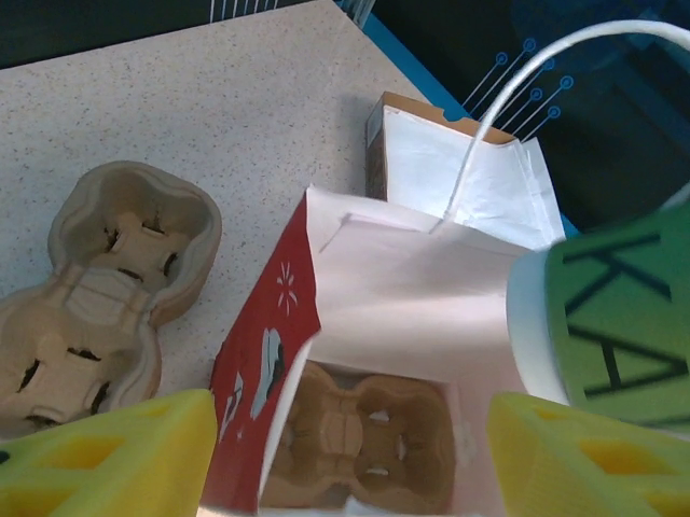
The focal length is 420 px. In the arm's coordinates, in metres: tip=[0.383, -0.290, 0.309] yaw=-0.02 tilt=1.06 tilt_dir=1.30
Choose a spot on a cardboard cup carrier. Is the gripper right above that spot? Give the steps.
Cardboard cup carrier: pixel (361, 442)
Spot straight below the gripper: (206, 475)
Error right in the image ≈ 0.114 m
Error up in the image ≈ 0.026 m
Image right, in the arm's axes = (cos(yaw), sin(yaw)) = (cos(-0.02), sin(-0.02)) = (1.000, -0.020)
Image up, in the arm's axes = (-sin(yaw), cos(yaw)) = (0.020, 1.000)
Move = error right · image right + error up · image up = 0.114 · (1.000, -0.020) + 0.026 · (0.020, 1.000) = (0.115, 0.024) m
New position = tip + move = (0.383, -0.290) + (0.115, 0.024) = (0.498, -0.266) m
Length of the move = √(0.115² + 0.024²) = 0.117 m
Lined up (within 0.02 m)? 0.117 ≥ 0.02, so no
